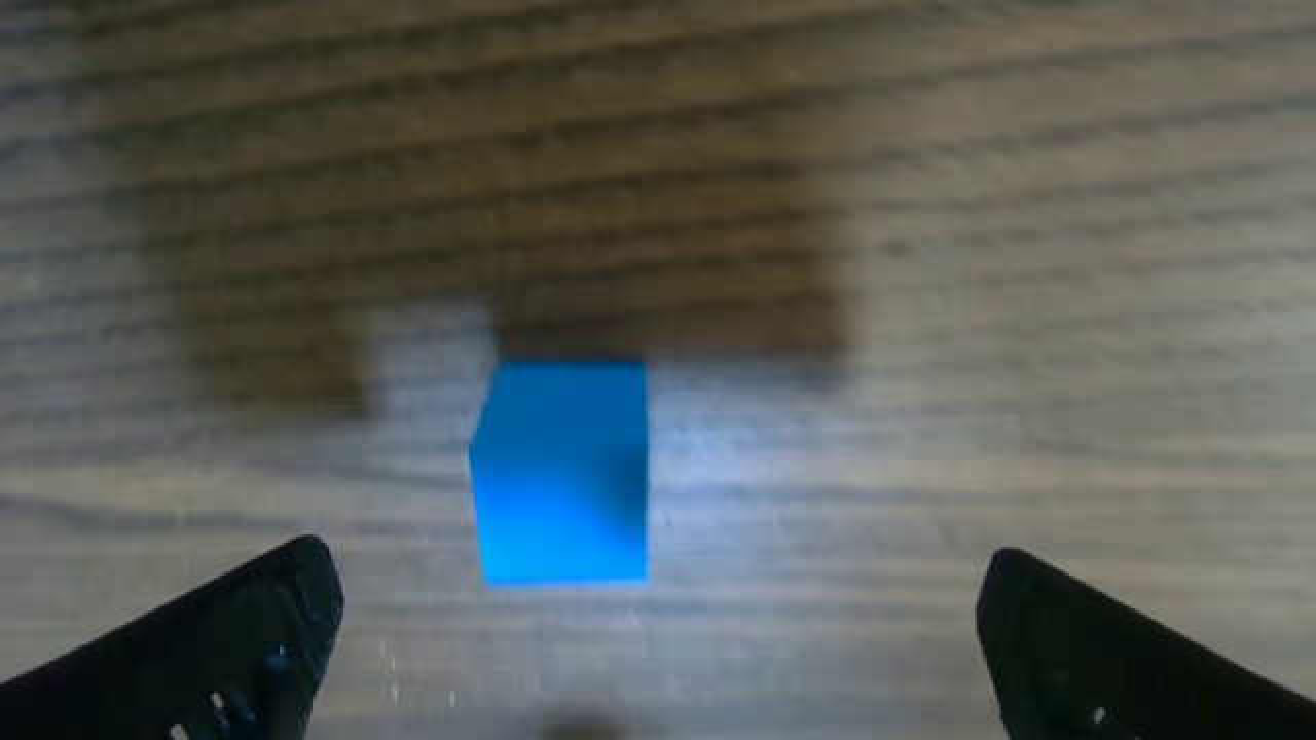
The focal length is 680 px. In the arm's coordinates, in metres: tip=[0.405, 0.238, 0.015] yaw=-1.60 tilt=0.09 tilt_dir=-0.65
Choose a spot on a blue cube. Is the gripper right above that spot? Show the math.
Blue cube: pixel (564, 473)
Going straight down, the gripper lands at: (655, 554)
Error right in the image ≈ -0.014 m
Error up in the image ≈ 0.015 m
Image right, in the arm's axes = (cos(yaw), sin(yaw)) = (cos(-1.60), sin(-1.60)) = (-0.029, -1.000)
Image up, in the arm's axes = (-sin(yaw), cos(yaw)) = (1.000, -0.029)
Move = error right · image right + error up · image up = -0.014 · (-0.029, -1.000) + 0.015 · (1.000, -0.029) = (0.015, 0.014) m
Target = tip + move = (0.405, 0.238) + (0.015, 0.014) = (0.420, 0.252) m
Distance to move = √(0.015² + 0.014²) = 0.021 m
Lined up (within 0.02 m)? 0.021 ≥ 0.02, so no
